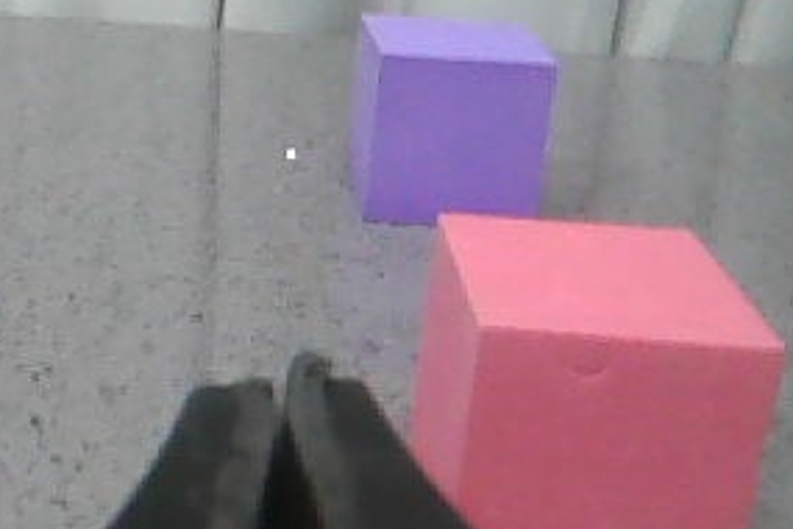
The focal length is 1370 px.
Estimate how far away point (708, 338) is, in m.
0.267
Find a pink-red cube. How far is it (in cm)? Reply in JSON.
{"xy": [596, 377], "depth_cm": 26.7}
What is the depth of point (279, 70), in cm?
64.6
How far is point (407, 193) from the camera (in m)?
0.475
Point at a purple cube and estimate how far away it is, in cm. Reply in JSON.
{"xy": [454, 93], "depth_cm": 46.4}
